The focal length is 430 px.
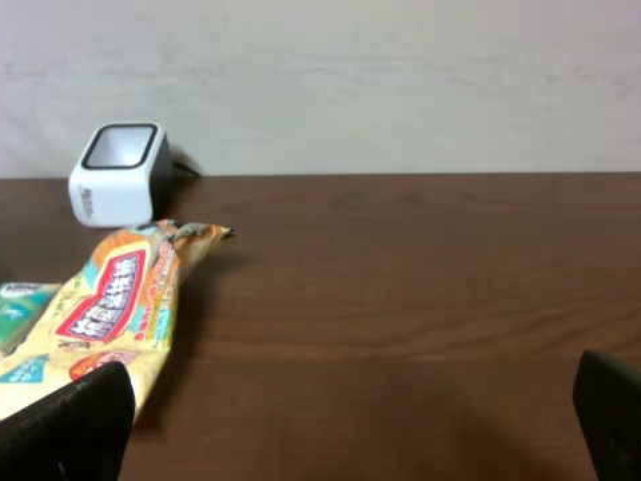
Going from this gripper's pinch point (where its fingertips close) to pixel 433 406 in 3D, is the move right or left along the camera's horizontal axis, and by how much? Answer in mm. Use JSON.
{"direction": "right", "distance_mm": 69}

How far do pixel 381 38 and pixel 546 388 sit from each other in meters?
0.422

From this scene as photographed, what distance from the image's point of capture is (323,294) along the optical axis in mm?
384

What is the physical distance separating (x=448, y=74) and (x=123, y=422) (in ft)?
1.782

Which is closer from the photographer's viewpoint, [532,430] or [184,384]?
[532,430]

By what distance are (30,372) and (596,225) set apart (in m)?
0.533

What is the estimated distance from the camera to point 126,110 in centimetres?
57.7

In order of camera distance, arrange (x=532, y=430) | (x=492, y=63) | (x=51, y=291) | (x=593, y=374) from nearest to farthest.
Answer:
(x=593, y=374) < (x=532, y=430) < (x=51, y=291) < (x=492, y=63)

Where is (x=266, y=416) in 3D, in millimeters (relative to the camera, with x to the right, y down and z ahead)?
(-34, 113, 280)

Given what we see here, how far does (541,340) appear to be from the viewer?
0.325m

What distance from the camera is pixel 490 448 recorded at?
9.94 inches

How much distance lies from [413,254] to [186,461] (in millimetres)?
270

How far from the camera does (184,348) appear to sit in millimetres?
335

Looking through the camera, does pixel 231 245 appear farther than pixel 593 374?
Yes

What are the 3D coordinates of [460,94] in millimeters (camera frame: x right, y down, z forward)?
(180, -188, 545)

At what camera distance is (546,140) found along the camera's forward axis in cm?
57.1

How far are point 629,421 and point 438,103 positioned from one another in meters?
0.530

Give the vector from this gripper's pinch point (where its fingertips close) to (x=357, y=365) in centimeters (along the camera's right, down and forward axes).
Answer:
(2.2, 5.6, 21.7)

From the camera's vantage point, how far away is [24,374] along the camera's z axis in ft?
0.881

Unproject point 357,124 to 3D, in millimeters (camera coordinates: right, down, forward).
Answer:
(50, -153, 572)

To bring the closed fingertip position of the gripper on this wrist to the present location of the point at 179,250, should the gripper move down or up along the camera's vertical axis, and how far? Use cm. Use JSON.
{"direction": "up", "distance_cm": 2.7}

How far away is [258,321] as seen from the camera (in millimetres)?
357

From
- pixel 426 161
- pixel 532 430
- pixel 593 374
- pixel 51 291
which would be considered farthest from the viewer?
pixel 426 161

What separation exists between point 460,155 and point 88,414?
1.896 feet

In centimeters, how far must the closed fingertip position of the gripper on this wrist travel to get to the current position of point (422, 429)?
19.8

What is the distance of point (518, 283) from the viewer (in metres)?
0.384

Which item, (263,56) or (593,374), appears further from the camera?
(263,56)
